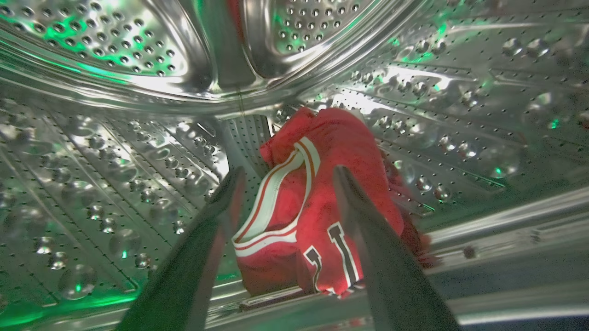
camera to pixel column 274, row 52 distance pls
In centimetres, please. Number only.
Answer: 30.7
